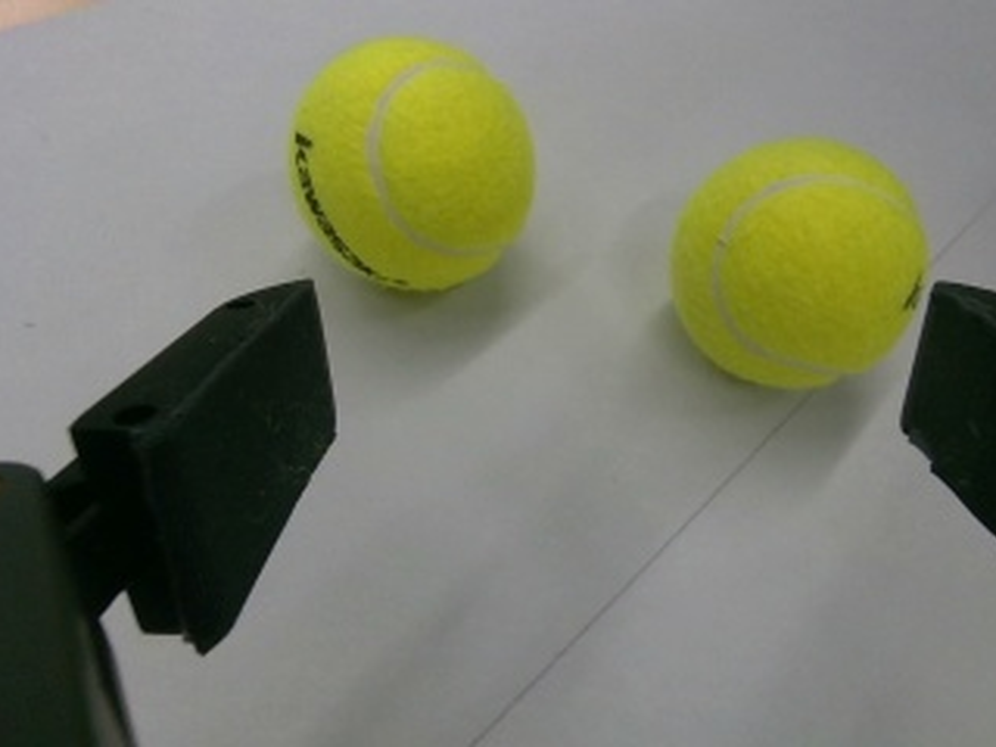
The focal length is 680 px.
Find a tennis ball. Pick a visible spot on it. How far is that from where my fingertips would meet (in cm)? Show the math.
Where the fingertips would meet: at (605, 344), depth ≈ 10.8 cm
Tennis ball: at (412, 150), depth ≈ 15.5 cm
Forward = object depth - fingertip depth = 15.5 - 10.8 = 4.7 cm
Right of the fingertips ≈ -4.2 cm
Down from the fingertips ≈ -4.7 cm
Distance = √(forward² + right² + down²) = √(4.7² + (-4.2)² + (-4.7)²) = 7.9 cm
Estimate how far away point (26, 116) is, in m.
0.228
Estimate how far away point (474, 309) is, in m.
0.204
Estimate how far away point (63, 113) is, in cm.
23.0
